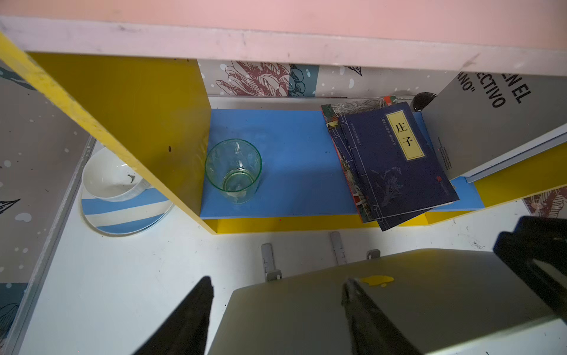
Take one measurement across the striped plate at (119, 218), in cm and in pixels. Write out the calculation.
Real size ≈ 17.0 cm
Edge pixels: (82, 210), (167, 211)
Size in the image = √((167 - 82)² + (211 - 210)²) = 85 px
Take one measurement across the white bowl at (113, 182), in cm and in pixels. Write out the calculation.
Real size ≈ 11.6 cm
Edge pixels: (87, 161), (132, 198)
Size in the image = √((132 - 87)² + (198 - 161)²) = 58 px
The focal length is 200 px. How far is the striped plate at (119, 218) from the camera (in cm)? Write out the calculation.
Depth = focal length × real size / size in the image = 200 × 17.0 / 85 = 40.0 cm
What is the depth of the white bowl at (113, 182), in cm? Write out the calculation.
Depth = focal length × real size / size in the image = 200 × 11.6 / 58 = 40.0 cm
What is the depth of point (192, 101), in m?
0.278
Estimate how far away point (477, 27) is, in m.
0.090
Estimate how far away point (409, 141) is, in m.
0.352
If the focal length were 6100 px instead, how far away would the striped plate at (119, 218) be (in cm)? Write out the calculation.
Depth = focal length × real size / size in the image = 6100 × 17.0 / 85 = 1220.0 cm
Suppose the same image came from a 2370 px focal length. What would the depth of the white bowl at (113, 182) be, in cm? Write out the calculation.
Depth = focal length × real size / size in the image = 2370 × 11.6 / 58 = 474.0 cm
